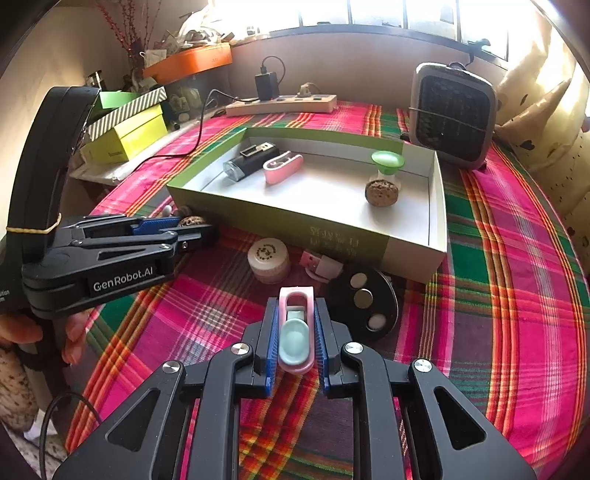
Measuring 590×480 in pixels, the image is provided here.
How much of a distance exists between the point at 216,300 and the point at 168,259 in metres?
0.058

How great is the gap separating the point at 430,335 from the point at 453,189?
6.90 inches

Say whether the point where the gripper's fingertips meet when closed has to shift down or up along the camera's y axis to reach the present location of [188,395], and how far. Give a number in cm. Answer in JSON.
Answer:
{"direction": "down", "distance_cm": 1.7}

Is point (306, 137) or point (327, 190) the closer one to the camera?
point (327, 190)

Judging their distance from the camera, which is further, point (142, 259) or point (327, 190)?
point (327, 190)

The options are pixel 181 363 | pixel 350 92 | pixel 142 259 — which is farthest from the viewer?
pixel 350 92

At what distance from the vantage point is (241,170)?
0.767 feet

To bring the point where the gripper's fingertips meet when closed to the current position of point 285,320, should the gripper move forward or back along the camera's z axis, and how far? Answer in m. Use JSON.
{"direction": "back", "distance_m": 0.021}

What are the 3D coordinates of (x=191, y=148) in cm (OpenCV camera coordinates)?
(-18.1, -17.4, 34.6)

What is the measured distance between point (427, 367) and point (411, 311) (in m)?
0.071

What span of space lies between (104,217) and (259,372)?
6.81 inches

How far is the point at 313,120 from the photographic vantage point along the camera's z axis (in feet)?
1.206

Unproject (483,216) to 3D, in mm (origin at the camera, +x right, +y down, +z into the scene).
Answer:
(196, -32, 172)

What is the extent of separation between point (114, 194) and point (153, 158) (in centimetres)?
10.9

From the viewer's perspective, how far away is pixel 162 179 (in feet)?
0.942

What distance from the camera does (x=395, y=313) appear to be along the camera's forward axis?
0.366 feet

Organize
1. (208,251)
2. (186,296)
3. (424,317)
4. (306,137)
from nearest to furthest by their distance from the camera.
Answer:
1. (424,317)
2. (186,296)
3. (208,251)
4. (306,137)

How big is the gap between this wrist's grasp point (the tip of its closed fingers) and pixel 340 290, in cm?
2.9

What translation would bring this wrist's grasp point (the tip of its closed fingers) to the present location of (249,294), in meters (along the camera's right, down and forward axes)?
(-0.031, -0.005, 0.021)

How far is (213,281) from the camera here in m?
0.160

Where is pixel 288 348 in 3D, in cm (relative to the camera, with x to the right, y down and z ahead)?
(-0.2, 4.7, 9.8)

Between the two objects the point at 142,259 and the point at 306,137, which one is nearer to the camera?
the point at 142,259

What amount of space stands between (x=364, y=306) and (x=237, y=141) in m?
0.252

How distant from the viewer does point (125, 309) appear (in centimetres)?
14.9

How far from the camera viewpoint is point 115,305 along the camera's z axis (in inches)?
5.97

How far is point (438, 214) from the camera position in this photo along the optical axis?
146mm

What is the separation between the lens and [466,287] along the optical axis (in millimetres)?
129
